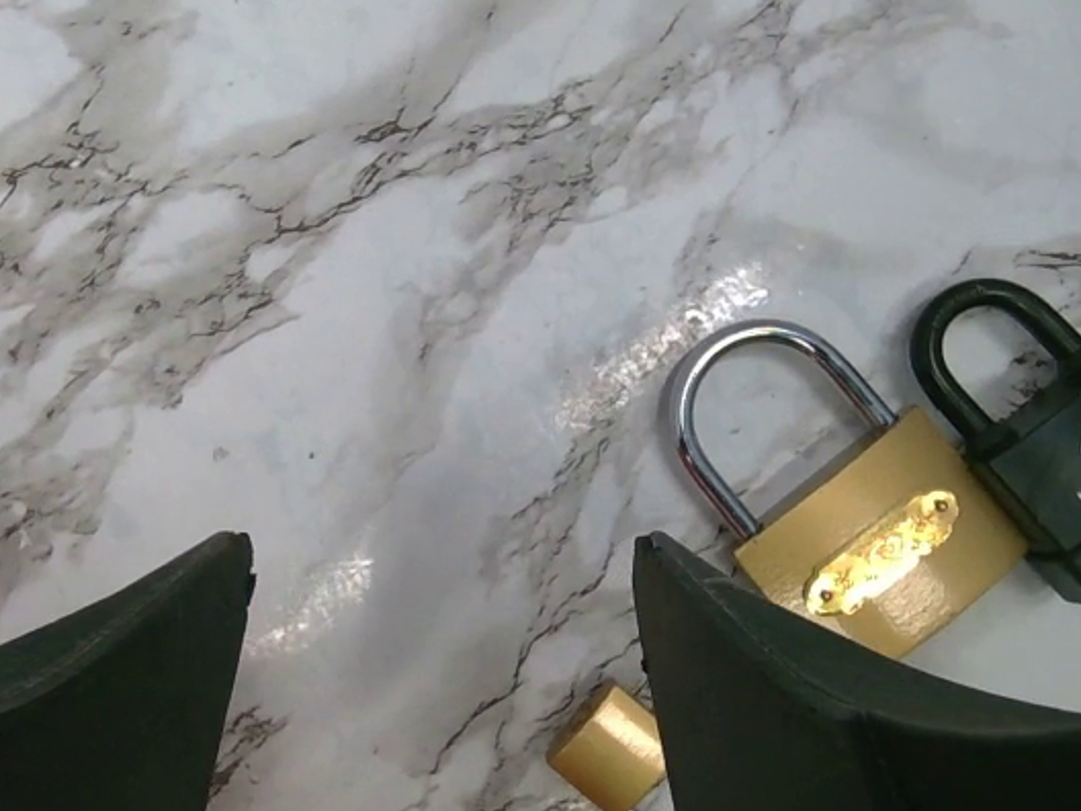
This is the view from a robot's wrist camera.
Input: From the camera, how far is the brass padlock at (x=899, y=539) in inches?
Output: Maybe 8.5 in.
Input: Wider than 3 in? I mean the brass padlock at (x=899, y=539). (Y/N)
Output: N.
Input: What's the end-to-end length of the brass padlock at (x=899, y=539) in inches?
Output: Maybe 3.9 in.
